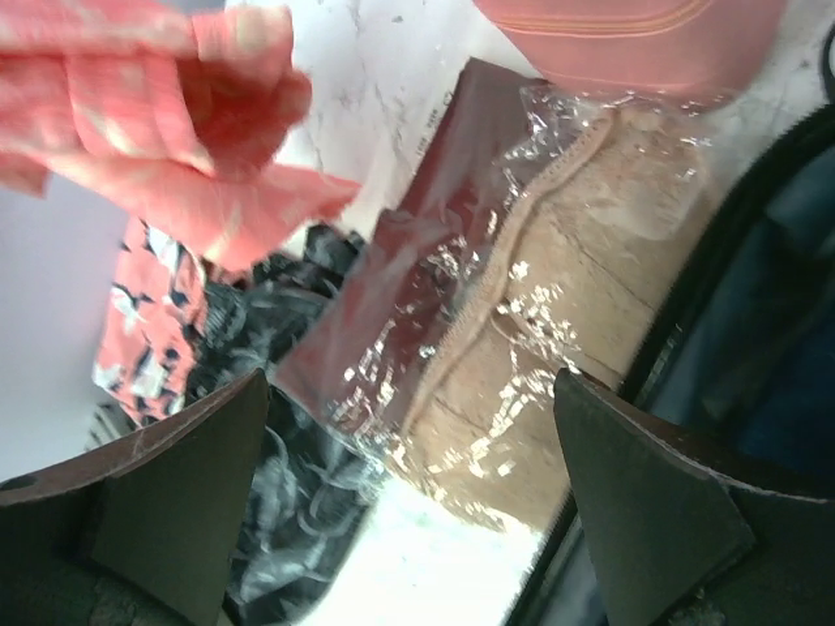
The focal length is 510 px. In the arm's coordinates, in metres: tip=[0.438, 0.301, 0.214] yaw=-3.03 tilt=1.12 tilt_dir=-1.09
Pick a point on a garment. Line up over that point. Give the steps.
Garment: pixel (598, 235)
Spot straight below the gripper: (580, 382)
Offset right in the picture ≈ 0.015 m
Offset up in the picture ≈ 0.075 m
Picture right, in the arm's axes = (cos(yaw), sin(yaw)) = (cos(-3.03), sin(-3.03)) = (-0.994, -0.111)
Picture up, in the arm's axes = (-sin(yaw), cos(yaw)) = (0.111, -0.994)
Move = offset right × picture right + offset up × picture up = 0.015 × (-0.994, -0.111) + 0.075 × (0.111, -0.994) = (-0.007, -0.076) m
Target = tip + move = (0.438, 0.301) + (-0.007, -0.076) = (0.431, 0.225) m
Distance to move = √((-0.007)² + (-0.076)²) = 0.076 m
Already lined up (within 0.02 m)? 0.076 ≥ 0.02, so no
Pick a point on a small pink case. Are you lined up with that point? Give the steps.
Small pink case: pixel (694, 51)
Spot straight below the gripper: (580, 382)
Offset right in the picture ≈ 0.068 m
Offset up in the picture ≈ 0.144 m
Picture right, in the arm's axes = (cos(yaw), sin(yaw)) = (cos(-3.03), sin(-3.03)) = (-0.994, -0.111)
Picture up, in the arm's axes = (-sin(yaw), cos(yaw)) = (0.111, -0.994)
Move = offset right × picture right + offset up × picture up = 0.068 × (-0.994, -0.111) + 0.144 × (0.111, -0.994) = (-0.052, -0.151) m
Target = tip + move = (0.438, 0.301) + (-0.052, -0.151) = (0.386, 0.150) m
Distance to move = √((-0.052)² + (-0.151)²) = 0.160 m
Lined up (within 0.02 m)? 0.160 ≥ 0.02, so no
